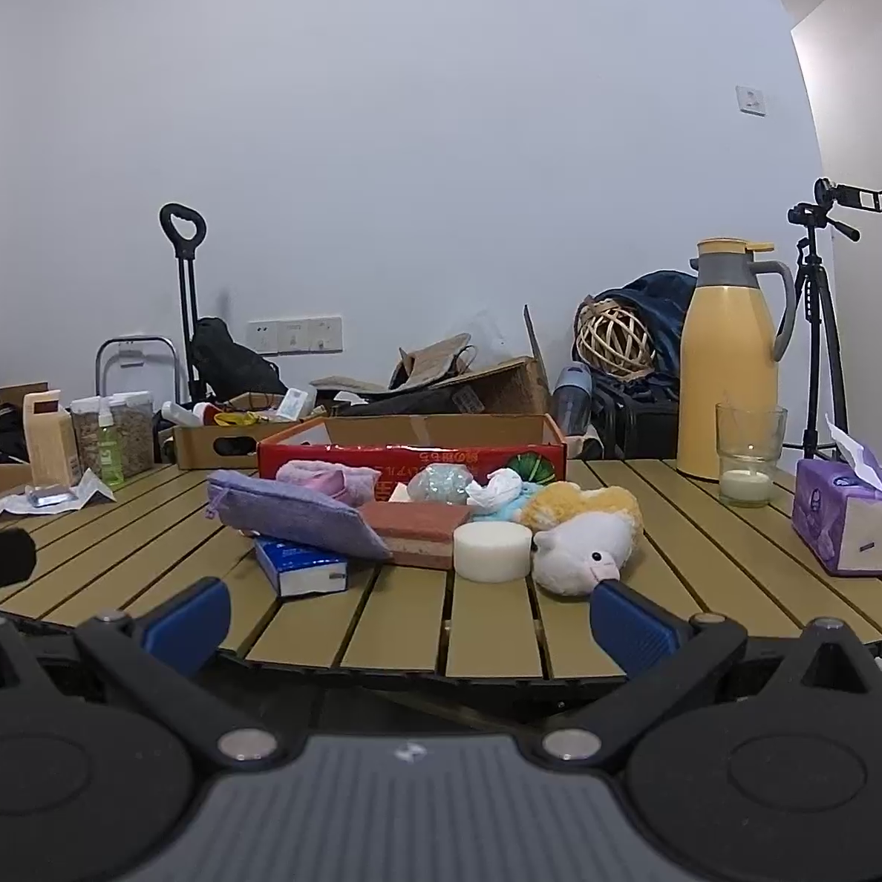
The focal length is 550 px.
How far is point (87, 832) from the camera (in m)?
0.036
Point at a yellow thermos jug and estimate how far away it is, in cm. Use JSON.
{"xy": [730, 361], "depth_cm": 58.7}
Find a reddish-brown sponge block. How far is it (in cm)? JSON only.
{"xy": [422, 523], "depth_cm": 44.8}
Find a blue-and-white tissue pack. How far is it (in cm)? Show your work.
Location: (300, 569)
Edges: (293, 598), (304, 546)
Apparent span = √((304 − 293)² + (598 − 546)²) = 53 px
Real span ≈ 3.9 cm
Depth = focal length × real span / apparent span = 550 × 3.9 / 53 = 40.5 cm
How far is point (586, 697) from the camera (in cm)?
26.6
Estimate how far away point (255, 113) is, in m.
1.258
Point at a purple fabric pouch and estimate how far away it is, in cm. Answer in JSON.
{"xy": [292, 514], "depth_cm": 38.7}
